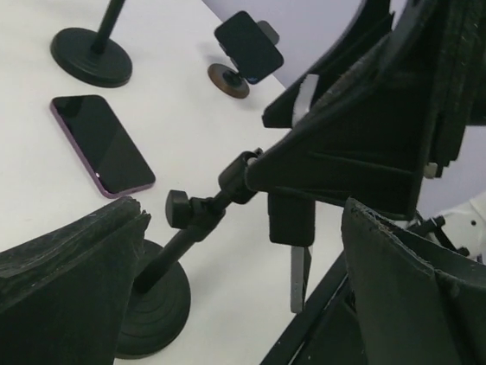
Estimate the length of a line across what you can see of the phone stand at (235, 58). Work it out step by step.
Physical span ~ 14.8 cm
Endpoints: (211, 81), (271, 27)
Span in the image = sqrt((271 - 211)**2 + (81 - 27)**2) = 81 px
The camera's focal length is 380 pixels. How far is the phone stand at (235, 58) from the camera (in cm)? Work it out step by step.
Depth = focal length * physical span / span in the image = 380 * 14.8 / 81 = 69.4 cm
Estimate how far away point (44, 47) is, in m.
0.501
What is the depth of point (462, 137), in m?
0.167
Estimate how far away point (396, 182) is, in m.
0.168
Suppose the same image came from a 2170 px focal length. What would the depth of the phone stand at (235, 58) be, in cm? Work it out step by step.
Depth = focal length * physical span / span in the image = 2170 * 14.8 / 81 = 396.5 cm
